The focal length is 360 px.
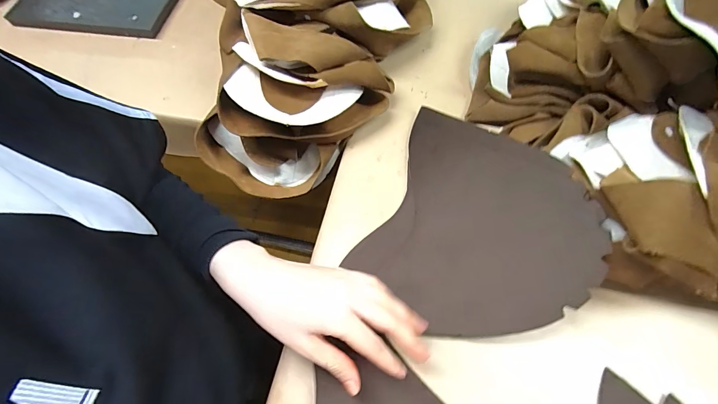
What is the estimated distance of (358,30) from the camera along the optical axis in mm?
433

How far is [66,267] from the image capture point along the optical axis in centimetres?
20.5

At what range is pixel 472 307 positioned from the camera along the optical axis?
1.123 feet

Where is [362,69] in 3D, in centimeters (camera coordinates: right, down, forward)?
(0.4, -16.1, 43.6)

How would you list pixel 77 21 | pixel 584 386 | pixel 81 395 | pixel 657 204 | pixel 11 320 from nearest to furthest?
pixel 11 320, pixel 81 395, pixel 657 204, pixel 584 386, pixel 77 21

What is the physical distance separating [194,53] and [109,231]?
18.12 inches

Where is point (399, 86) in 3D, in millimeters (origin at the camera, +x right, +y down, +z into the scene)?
(55, -158, 489)

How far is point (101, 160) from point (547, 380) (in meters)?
0.42

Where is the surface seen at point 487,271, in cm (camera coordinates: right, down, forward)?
(12.4, 6.7, 34.6)

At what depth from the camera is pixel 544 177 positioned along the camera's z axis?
351 mm

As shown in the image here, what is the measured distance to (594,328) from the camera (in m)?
0.34

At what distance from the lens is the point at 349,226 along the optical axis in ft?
1.35

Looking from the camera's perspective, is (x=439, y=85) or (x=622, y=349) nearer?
(x=622, y=349)

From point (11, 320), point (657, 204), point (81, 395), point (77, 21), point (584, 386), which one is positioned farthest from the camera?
point (77, 21)

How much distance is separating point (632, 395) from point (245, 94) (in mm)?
505

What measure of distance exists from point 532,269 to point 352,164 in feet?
0.76

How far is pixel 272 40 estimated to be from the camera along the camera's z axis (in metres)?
0.43

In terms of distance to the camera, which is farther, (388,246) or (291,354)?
(388,246)

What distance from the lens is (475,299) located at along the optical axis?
0.34 m

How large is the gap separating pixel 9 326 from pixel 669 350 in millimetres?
495

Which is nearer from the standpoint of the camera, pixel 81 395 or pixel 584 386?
pixel 81 395

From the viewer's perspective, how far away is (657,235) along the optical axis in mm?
288

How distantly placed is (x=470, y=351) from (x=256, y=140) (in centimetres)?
35.6
